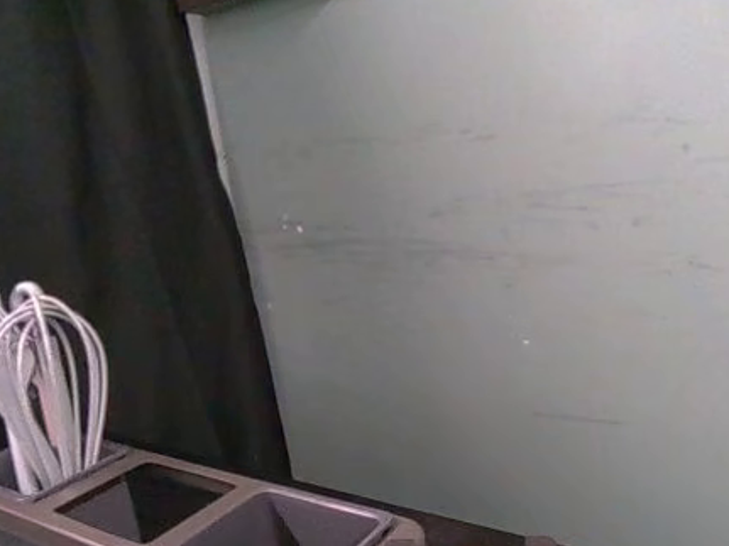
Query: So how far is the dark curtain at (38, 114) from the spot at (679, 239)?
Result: about 73.4 cm
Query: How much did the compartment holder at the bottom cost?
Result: Can't tell from the photo
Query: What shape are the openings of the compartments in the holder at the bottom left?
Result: Roughly rectangular
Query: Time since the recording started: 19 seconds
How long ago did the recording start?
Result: The recording started 19 seconds ago.
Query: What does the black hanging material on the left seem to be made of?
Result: Fabric
